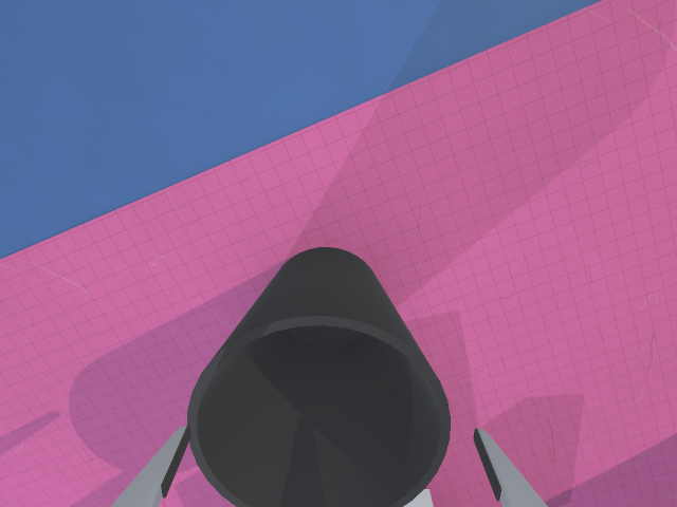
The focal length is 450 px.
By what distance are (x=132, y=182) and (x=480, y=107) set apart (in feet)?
0.53

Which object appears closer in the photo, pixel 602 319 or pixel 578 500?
pixel 602 319

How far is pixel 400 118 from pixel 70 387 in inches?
8.73

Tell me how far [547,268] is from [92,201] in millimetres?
221

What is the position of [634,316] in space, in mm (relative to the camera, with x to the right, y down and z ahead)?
(152, 32, 232)

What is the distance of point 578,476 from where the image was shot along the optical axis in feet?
0.87

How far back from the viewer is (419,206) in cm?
21.2

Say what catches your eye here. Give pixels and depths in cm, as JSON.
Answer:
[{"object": "cup", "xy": [319, 395], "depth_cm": 20.1}]

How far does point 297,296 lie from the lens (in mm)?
144

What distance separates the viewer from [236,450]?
0.512 feet

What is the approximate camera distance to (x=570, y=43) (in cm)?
19.0

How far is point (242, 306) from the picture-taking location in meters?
0.23

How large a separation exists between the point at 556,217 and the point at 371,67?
0.365 feet

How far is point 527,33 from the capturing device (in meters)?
0.19

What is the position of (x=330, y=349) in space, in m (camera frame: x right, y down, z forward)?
(-0.004, 0.049, 0.230)

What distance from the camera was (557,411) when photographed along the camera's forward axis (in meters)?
0.25

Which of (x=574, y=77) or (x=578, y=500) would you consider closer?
(x=574, y=77)
